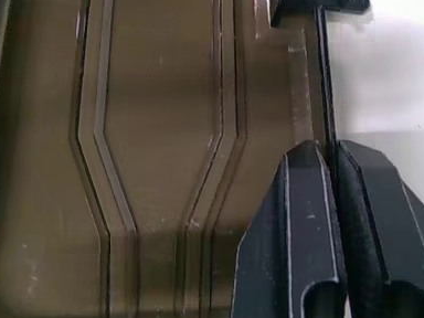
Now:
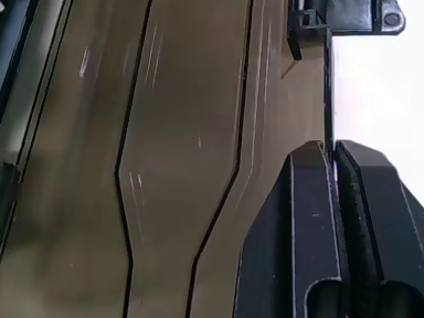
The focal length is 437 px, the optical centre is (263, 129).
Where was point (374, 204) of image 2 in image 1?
on the gripper
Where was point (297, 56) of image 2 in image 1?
moved
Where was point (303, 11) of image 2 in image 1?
moved
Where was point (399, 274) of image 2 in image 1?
on the gripper
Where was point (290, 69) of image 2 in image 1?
moved
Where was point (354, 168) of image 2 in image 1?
on the gripper
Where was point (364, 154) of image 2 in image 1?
on the gripper
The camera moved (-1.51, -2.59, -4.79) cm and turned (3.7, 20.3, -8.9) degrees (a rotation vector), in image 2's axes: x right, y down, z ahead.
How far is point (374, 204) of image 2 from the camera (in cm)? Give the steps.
Match in image 1: it moves with the camera, so can't triangulate
Depth: about 6.9 cm
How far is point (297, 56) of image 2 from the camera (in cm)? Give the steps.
Match in image 1: it moved, so can't triangulate
Depth: about 12.5 cm
